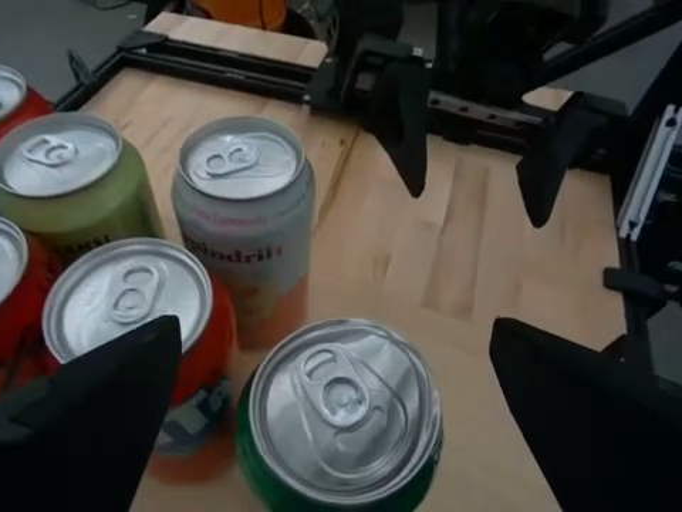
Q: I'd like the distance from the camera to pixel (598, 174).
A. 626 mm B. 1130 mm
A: A. 626 mm
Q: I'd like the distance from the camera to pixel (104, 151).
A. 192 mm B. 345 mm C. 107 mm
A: A. 192 mm
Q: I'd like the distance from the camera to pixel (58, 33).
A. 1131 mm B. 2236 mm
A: B. 2236 mm
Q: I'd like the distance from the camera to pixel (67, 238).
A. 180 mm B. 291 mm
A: A. 180 mm
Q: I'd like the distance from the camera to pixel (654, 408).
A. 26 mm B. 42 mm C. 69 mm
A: C. 69 mm
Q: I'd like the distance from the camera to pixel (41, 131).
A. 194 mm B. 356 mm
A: A. 194 mm
